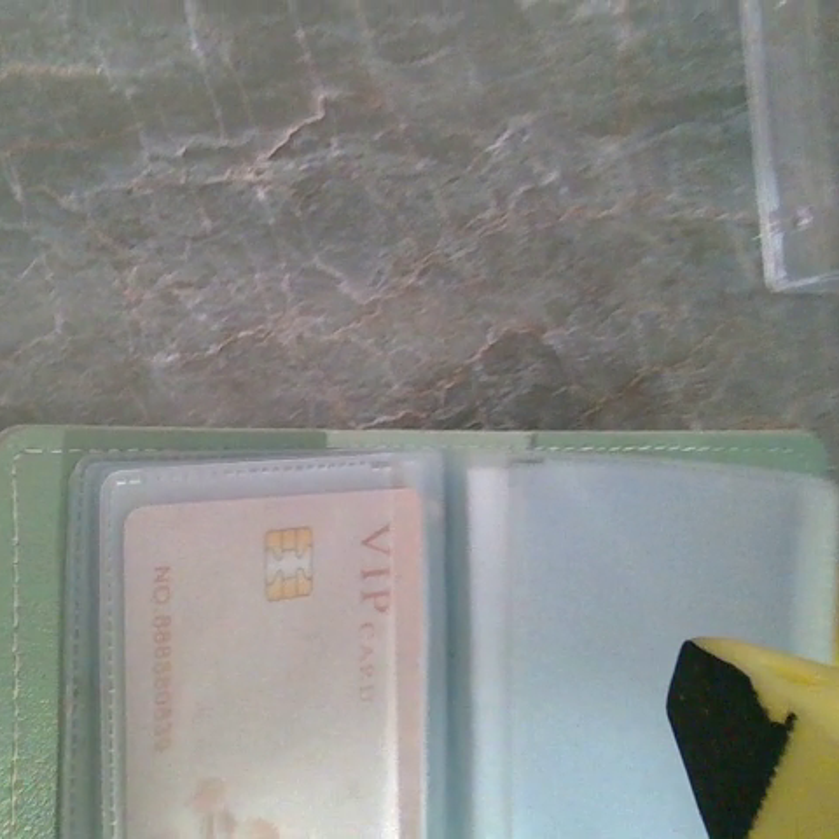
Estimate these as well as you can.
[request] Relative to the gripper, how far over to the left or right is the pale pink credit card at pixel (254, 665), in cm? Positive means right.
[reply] -1.2
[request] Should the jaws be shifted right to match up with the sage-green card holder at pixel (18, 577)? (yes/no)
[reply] no
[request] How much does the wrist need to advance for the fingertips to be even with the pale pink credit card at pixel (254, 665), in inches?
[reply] 0.4
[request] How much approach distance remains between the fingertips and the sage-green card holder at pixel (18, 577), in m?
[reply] 0.013
